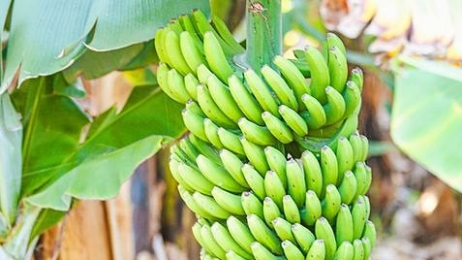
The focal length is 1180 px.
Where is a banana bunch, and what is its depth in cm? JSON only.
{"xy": [274, 183], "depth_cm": 260.0}
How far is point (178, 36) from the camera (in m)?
2.791
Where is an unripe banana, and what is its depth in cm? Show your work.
Position in the image: (318, 73)
Edge pixels: (313, 47), (323, 102)
Apparent span = √((323 − 313)² + (102 − 47)²) = 56 px
Real span ≈ 12.7 cm
Distance from the camera = focal length × real span / apparent span = 1180 × 12.7 / 56 = 267.6 cm
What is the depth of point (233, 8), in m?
3.692
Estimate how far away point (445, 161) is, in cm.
233.9
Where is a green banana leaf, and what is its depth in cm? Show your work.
Position in the image: (98, 144)
Edge pixels: (24, 159), (179, 118)
Apparent span = √((179 − 24)² + (159 − 118)²) = 160 px
Real span ≈ 45.0 cm
Distance from the camera = focal length × real span / apparent span = 1180 × 45.0 / 160 = 331.9 cm
